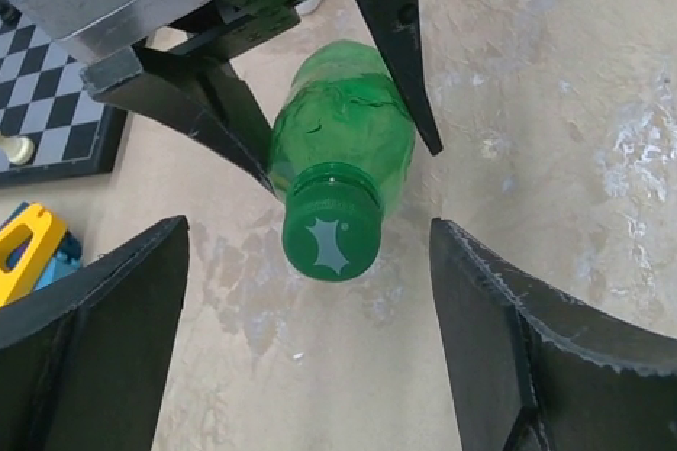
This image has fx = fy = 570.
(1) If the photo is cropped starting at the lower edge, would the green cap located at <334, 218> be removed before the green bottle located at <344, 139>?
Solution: yes
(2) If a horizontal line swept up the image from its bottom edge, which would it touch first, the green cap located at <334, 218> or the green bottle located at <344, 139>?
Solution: the green cap
